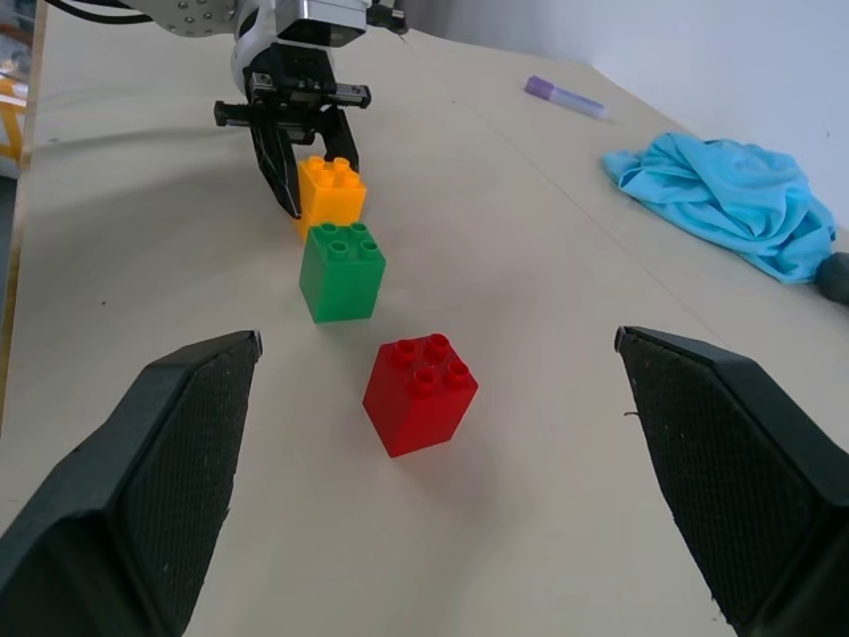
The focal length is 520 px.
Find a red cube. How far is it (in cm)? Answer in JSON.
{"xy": [421, 390], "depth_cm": 19.9}
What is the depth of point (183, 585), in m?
0.07
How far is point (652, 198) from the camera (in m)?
0.50
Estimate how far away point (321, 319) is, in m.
0.27
